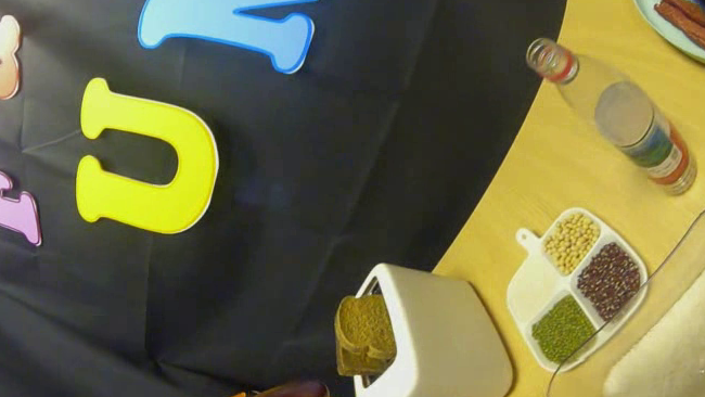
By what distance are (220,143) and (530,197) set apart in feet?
1.60

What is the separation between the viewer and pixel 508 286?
0.42 meters

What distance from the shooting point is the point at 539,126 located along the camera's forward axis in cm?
45.9

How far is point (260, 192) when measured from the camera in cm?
58.1

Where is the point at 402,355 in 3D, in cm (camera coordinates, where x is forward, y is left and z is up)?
(32.2, -6.0, -17.6)

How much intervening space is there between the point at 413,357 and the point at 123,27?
69.5 centimetres

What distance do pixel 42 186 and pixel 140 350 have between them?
0.54 meters

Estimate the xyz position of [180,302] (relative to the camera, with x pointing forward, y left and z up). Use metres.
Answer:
(0.663, 0.370, -0.255)

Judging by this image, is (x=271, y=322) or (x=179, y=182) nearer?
(x=179, y=182)

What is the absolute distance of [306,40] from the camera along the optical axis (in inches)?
18.82

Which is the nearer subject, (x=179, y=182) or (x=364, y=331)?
(x=364, y=331)

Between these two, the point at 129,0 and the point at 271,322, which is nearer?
the point at 129,0

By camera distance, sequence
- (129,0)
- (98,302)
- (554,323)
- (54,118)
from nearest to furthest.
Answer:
(554,323) → (129,0) → (54,118) → (98,302)

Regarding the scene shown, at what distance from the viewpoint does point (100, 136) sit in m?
0.52

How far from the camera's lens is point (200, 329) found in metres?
0.69

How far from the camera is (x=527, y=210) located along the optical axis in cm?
45.0

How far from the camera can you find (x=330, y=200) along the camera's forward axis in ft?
1.94

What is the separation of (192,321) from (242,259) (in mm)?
243

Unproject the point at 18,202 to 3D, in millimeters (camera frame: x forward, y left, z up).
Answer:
(544, 772, 25)

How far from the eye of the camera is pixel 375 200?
0.60 meters

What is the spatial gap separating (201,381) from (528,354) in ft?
2.56

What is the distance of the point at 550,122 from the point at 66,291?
108.5cm

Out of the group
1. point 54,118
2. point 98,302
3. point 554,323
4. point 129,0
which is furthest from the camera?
point 98,302
